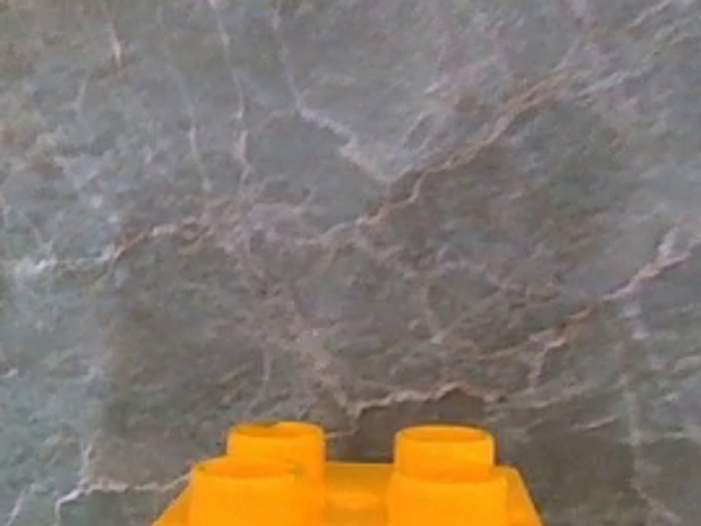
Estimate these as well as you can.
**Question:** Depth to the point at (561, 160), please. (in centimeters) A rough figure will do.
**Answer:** 11

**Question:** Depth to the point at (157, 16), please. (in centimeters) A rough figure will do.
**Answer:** 11

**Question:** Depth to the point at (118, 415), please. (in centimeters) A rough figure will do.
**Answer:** 11

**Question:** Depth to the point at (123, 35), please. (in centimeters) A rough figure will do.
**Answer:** 11

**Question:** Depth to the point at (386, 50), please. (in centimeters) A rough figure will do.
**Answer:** 11

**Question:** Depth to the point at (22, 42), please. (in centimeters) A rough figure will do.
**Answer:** 11

